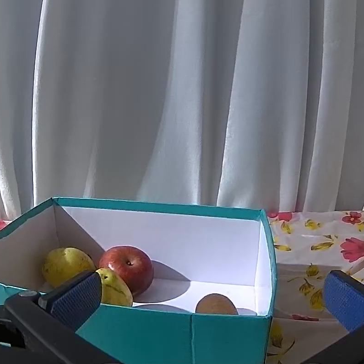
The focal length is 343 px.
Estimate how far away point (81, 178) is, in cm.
57.2
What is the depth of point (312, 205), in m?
0.66
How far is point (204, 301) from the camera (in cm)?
35.4
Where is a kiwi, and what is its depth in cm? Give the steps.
Position in the image: (215, 305)
Opposite edges: (197, 303), (234, 304)
Size in the image = √((234 − 197)² + (304 − 303)²) = 37 px
True size ≈ 3.9 cm
Distance = focal length × true size ÷ size in the image = 343 × 3.9 ÷ 37 = 36.2 cm
